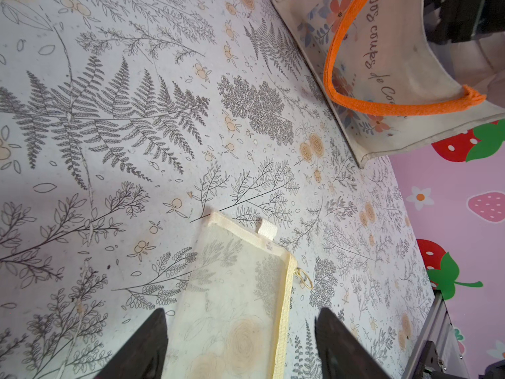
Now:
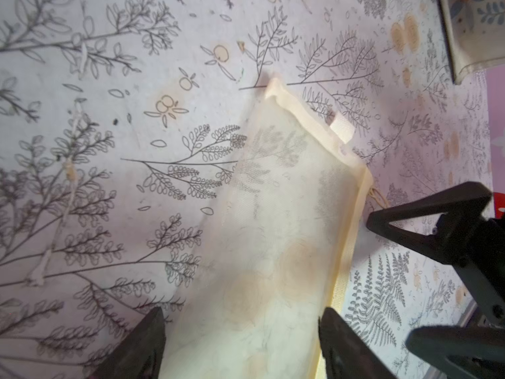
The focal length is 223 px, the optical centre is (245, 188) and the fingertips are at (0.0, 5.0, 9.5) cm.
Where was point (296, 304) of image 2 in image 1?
[245, 374]
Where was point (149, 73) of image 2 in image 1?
[130, 229]
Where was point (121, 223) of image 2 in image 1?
[111, 335]
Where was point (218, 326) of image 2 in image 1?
out of view
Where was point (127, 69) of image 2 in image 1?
[116, 231]
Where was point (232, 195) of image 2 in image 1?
[188, 297]
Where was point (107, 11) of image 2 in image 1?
[105, 201]
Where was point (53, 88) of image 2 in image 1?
[72, 256]
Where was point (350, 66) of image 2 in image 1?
[271, 182]
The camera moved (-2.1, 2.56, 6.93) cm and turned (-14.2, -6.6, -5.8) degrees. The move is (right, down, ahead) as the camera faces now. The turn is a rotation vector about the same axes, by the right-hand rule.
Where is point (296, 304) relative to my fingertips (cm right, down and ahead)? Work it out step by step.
In image 1: (245, 374)
Lens distortion: small
Corrected for the turn = (245, 374) rotated by (14.2, 6.6, 5.8) degrees = (255, 296)
Shift in x = 255 - 296 = -41 px
Pixels from centre = 255 - 245 = 10 px
Depth = (focal length * move right - pixels from centre * move ahead) / shift = (223 * (-2.1) - 10 * 6.93) / (-41) = (-468.3 - 69.3) / (-41) = -537.6 / (-41) = 13.1 cm
Right of the camera ~ 3.0 cm
Down from the camera ~ 6.3 cm
From the fingertips = (right, down, depth) - fingertips = (3.0, 6.3, 13.1) - (0.0, 5.0, 9.5) = (3.0, 1.3, 3.6) cm
Between the fingers? no
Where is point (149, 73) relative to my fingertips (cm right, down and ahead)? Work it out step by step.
In image 1: (130, 229)
Lens distortion: small, but non-square pixels can throw off triangulation
Depth by eye ~ 9.5 cm
Right of the camera ~ -4.1 cm
Down from the camera ~ -4.6 cm
From the fingertips = (right, down, depth) - fingertips = (-4.1, -4.6, 9.5) - (0.0, 5.0, 9.5) = (-4.1, -9.6, 0.0) cm
Between the fingers? no
